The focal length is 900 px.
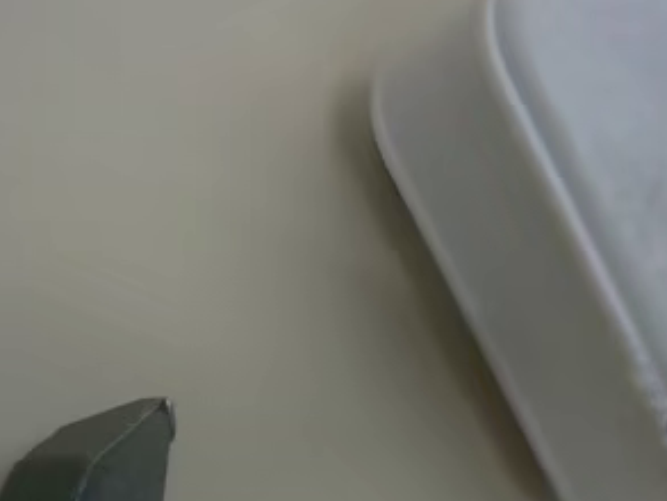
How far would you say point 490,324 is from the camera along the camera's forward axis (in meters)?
0.127

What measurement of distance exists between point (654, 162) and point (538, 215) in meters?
0.021

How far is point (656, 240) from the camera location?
11.9 centimetres

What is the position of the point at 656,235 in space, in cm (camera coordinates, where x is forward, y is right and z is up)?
(11.9, 4.2, 0.2)

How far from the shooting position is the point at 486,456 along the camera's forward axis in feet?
0.438

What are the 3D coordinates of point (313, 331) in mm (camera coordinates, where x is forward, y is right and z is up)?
(124, -3, -11)

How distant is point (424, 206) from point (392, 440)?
33 millimetres

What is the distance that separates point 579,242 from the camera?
11.4 centimetres

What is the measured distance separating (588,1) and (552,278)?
0.136 feet

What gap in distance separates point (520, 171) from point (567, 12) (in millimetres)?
26

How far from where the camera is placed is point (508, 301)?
4.86 inches

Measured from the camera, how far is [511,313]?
124 millimetres

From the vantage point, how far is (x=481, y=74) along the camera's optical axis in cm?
11.8

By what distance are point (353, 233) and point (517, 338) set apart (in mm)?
29

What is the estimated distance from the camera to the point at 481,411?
13.6cm

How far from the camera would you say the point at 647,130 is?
127 millimetres

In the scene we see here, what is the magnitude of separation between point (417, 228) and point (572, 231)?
3.2 centimetres

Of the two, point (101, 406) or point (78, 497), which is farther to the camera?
point (101, 406)

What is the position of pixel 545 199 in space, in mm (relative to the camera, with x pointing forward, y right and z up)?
(116, 27, 6)

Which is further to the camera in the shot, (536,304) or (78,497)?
(536,304)
